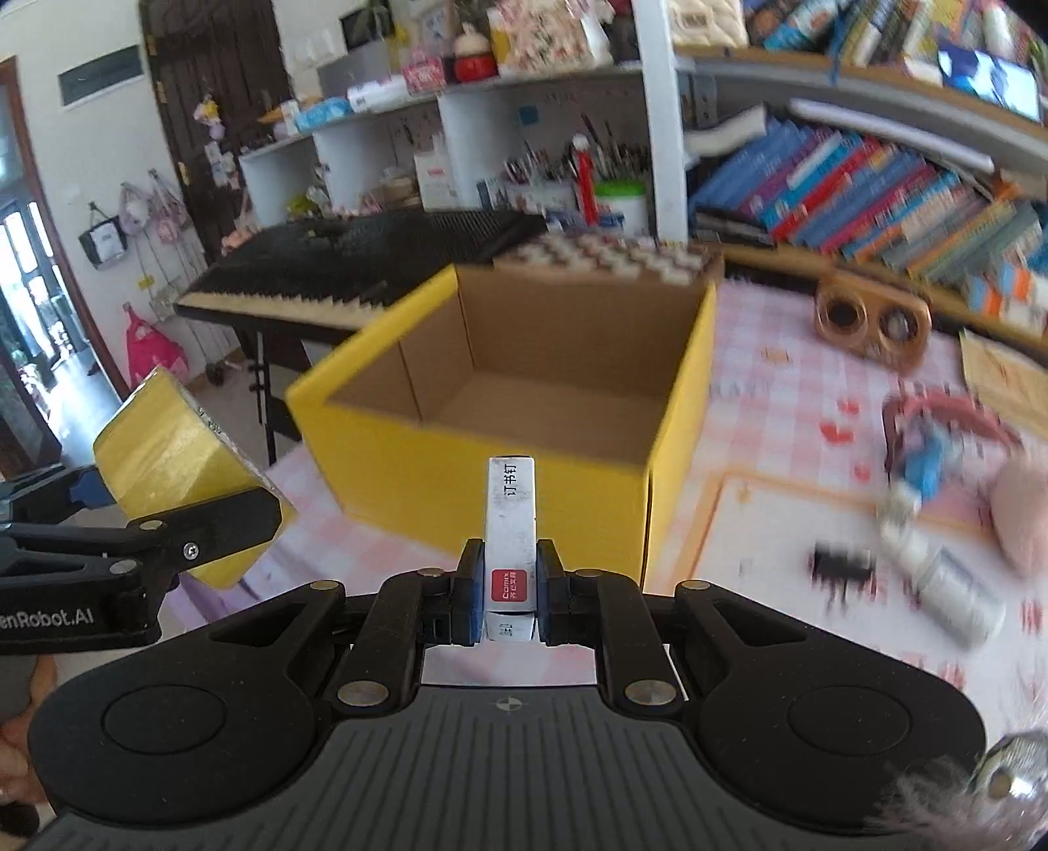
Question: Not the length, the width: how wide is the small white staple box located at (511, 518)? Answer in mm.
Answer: Close to 14 mm.

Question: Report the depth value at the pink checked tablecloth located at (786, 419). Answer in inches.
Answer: Its depth is about 15.1 in.

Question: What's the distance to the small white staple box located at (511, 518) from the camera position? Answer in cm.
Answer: Depth: 13.6 cm.

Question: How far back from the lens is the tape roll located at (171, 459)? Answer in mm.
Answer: Approximately 133 mm.

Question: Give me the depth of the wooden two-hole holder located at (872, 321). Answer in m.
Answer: Somewhere near 0.401 m.

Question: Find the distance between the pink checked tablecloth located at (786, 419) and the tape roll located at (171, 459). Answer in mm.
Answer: approx 439 mm

